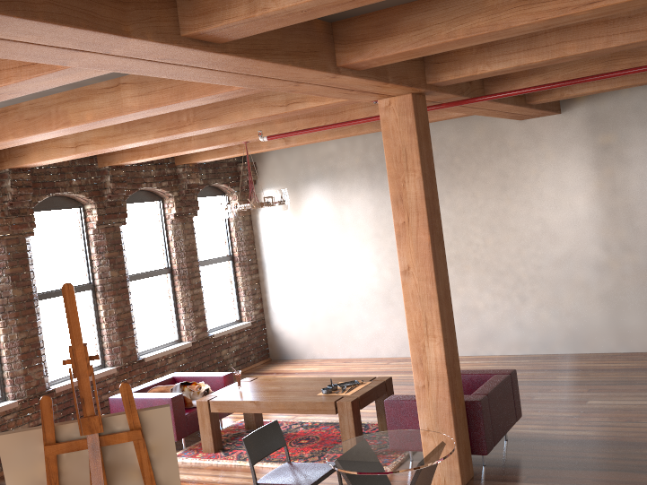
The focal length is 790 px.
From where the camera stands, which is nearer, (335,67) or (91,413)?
(91,413)

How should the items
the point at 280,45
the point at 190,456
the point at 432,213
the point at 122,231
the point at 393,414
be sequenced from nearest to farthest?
the point at 280,45 < the point at 432,213 < the point at 393,414 < the point at 190,456 < the point at 122,231

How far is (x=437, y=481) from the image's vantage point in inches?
248

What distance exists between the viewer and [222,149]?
10.5 metres

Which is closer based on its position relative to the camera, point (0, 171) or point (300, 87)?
point (300, 87)

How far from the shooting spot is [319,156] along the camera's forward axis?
11.8 metres

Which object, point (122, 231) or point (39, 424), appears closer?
point (39, 424)

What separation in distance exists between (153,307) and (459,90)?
5.65 meters

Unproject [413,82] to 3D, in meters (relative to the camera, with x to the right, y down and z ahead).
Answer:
(0.66, -1.17, 5.78)

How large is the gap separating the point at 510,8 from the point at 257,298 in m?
8.76

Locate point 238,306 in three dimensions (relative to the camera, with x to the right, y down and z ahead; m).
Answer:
(-1.31, 0.98, 12.27)

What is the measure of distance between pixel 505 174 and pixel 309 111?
14.9ft

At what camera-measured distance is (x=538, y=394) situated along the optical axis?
8.59m

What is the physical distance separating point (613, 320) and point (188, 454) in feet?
18.1

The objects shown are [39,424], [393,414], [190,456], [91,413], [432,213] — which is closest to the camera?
[91,413]

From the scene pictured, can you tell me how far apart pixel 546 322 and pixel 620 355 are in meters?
1.01

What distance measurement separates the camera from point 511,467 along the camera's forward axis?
654 cm

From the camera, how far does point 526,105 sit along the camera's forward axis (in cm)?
857

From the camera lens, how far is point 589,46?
5.41 meters

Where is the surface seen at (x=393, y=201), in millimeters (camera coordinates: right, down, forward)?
(549, -325, 6229)

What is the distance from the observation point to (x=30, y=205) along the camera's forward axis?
343 inches

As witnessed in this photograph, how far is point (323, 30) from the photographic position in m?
4.62

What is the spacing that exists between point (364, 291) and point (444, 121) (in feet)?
8.98
